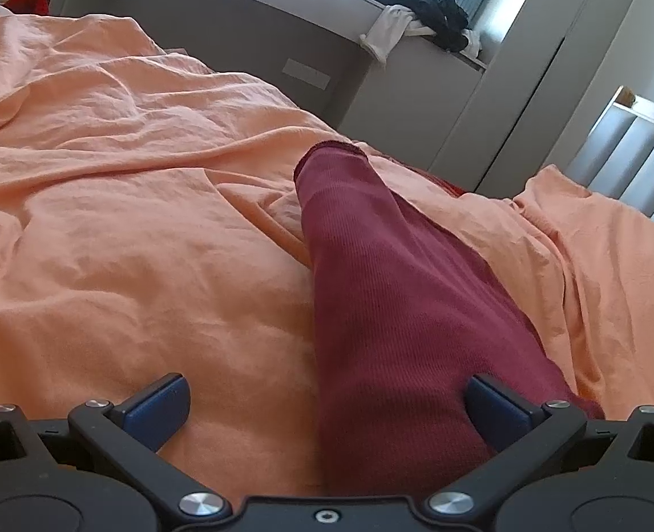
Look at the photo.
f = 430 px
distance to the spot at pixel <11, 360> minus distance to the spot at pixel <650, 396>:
-26.3 cm
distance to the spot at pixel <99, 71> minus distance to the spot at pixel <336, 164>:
15.9 cm
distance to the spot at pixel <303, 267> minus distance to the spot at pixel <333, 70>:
-186.6 cm
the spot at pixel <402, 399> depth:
12.3 cm
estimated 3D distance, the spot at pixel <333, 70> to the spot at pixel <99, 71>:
190.4 cm
